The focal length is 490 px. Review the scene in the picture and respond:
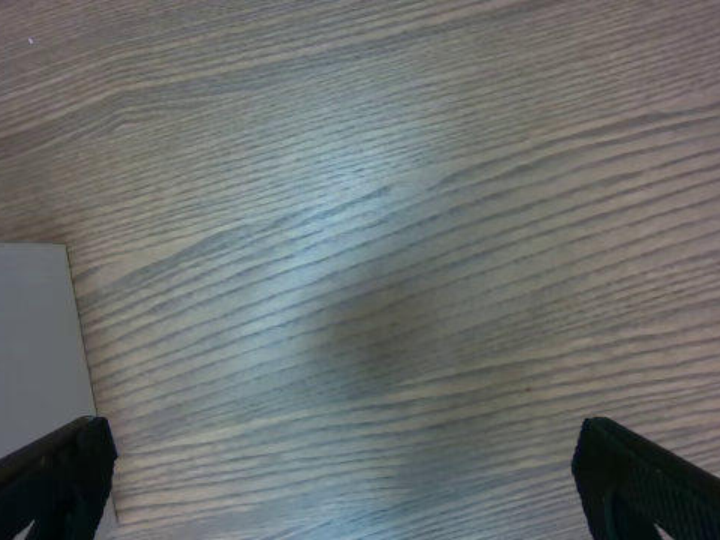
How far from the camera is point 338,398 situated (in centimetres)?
30.4

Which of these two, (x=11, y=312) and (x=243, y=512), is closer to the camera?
(x=11, y=312)

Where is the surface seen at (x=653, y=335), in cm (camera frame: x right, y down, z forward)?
(17.8, 4.0, 30.2)

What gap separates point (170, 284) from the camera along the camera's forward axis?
0.301 metres

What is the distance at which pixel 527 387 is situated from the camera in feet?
0.995

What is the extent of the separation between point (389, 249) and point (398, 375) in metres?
0.078

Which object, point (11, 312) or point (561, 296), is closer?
point (11, 312)

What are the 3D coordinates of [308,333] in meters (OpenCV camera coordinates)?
(-0.032, 0.040, 0.302)

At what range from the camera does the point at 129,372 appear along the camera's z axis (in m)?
0.303

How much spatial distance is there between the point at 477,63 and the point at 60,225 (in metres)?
0.280

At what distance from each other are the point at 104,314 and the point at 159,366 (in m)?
0.049

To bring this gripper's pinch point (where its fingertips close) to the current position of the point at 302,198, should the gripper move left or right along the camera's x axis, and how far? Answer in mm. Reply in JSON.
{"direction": "left", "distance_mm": 31}

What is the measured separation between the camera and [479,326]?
0.302 m

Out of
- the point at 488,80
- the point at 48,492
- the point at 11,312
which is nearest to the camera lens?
the point at 48,492

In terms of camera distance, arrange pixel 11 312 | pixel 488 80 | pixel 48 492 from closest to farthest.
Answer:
pixel 48 492
pixel 11 312
pixel 488 80

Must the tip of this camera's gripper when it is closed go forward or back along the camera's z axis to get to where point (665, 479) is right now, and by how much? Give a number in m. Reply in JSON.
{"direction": "back", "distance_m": 0.024}

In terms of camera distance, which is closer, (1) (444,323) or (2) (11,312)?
(2) (11,312)

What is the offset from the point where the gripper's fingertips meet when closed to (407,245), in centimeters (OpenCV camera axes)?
(3.4, -5.0, 20.6)

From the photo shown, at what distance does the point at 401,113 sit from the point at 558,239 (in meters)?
0.123

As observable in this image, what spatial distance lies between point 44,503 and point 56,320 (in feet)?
0.800

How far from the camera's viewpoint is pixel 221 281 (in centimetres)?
30.1

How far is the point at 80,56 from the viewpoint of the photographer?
0.297m

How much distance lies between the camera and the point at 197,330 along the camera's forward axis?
0.992ft

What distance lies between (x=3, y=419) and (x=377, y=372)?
0.199 meters

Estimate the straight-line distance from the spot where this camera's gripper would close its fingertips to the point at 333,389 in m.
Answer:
0.213

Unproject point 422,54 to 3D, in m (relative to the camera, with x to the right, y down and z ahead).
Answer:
(0.038, -0.131, 0.297)

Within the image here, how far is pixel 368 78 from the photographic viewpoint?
0.976ft
